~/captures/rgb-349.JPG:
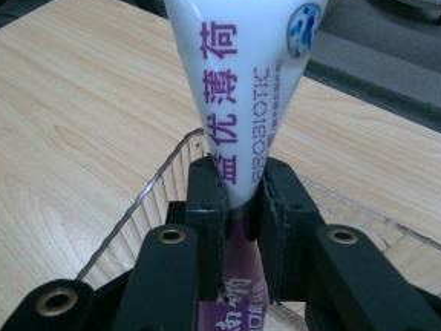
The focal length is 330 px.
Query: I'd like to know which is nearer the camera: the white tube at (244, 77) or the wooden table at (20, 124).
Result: white tube
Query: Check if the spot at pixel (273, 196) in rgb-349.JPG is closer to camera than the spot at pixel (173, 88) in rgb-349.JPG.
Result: Yep.
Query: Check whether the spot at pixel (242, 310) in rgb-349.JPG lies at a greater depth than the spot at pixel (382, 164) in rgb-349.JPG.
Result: Nope.
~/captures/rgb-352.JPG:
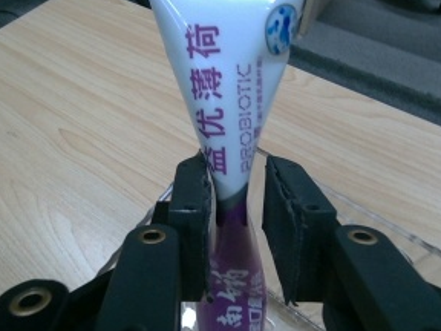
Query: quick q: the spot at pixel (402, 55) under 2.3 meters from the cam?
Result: Yep.
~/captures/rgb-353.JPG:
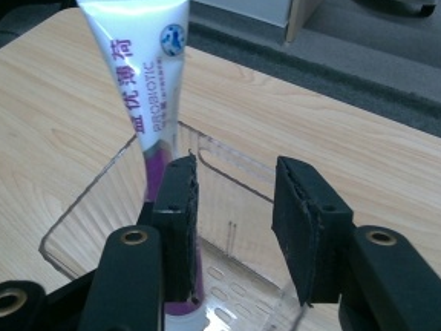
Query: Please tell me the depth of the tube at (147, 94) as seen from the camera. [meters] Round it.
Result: 0.14
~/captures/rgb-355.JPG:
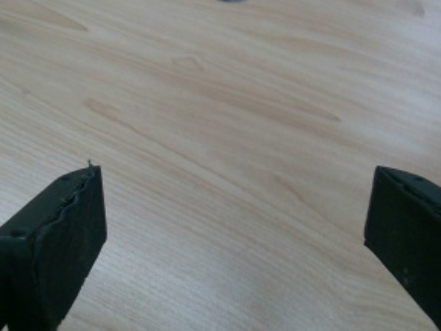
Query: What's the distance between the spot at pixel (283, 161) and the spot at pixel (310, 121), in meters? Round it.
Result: 0.04
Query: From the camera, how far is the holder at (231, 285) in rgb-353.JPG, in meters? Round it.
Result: 0.24
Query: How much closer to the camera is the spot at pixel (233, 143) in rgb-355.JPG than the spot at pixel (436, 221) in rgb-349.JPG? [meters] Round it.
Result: 0.05
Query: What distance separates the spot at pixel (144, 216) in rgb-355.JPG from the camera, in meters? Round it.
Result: 0.16
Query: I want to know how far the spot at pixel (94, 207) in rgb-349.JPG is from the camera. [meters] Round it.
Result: 0.23
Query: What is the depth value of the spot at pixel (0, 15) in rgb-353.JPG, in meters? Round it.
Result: 1.28
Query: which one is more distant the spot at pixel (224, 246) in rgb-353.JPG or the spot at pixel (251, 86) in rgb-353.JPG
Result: spot at pixel (251, 86) in rgb-353.JPG
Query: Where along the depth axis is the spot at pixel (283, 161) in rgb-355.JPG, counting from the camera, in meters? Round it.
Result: 0.19
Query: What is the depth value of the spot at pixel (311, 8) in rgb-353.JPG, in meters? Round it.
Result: 1.45
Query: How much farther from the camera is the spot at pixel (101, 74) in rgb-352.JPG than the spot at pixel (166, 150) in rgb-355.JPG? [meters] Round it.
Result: 0.13
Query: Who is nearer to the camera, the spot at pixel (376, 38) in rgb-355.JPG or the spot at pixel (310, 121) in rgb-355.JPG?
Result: spot at pixel (310, 121) in rgb-355.JPG
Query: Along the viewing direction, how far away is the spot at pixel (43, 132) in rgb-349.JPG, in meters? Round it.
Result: 0.27
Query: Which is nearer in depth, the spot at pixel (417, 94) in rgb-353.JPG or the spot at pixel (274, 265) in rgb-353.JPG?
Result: spot at pixel (274, 265) in rgb-353.JPG
